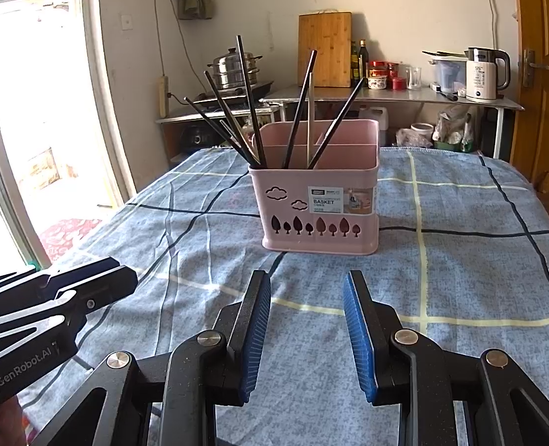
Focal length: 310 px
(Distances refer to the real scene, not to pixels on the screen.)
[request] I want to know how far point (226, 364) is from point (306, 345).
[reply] Measured in 3D, the distance from point (226, 364) to point (306, 345) is 0.2 metres.
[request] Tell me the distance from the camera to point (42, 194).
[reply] The scene depth at point (42, 194) is 3.0 metres.
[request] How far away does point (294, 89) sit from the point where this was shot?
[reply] Measured from the camera, point (294, 89) is 1.5 metres away.
